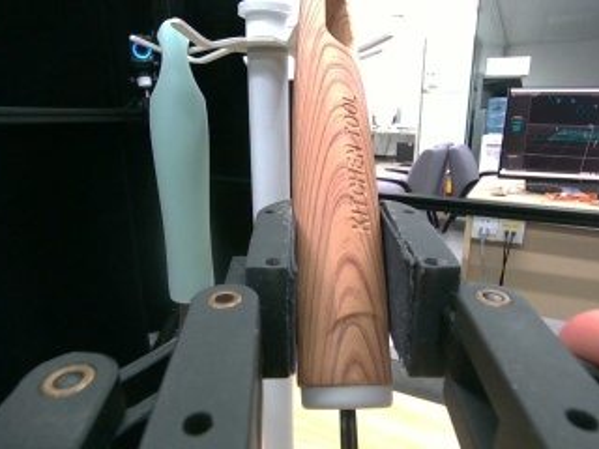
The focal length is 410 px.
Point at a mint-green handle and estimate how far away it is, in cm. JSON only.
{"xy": [180, 158], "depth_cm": 17.6}
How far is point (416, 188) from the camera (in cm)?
329.1
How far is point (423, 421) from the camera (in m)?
0.52
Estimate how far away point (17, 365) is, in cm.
109.4
